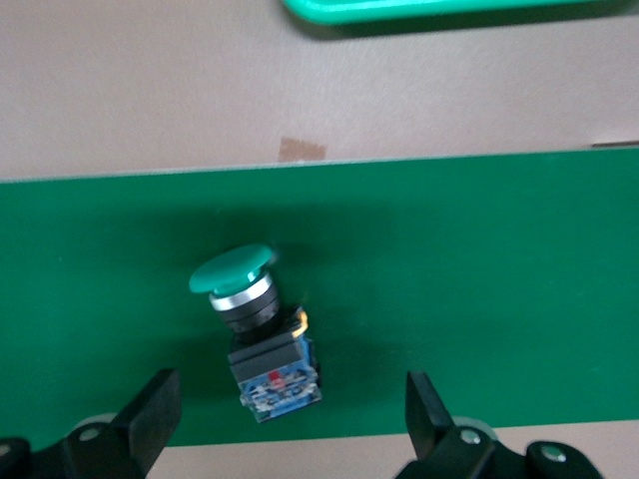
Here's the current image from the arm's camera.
How far are pixel 289,278 and pixel 403,40 from each other? (in cm) Return JSON.

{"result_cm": 16.1}

Camera-to-pixel 142,319 range? (in cm) Return JSON.

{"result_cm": 19.5}

How much greater is the camera distance to pixel 403,40 than to pixel 289,278? (in cm) Return JSON.

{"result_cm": 4.1}

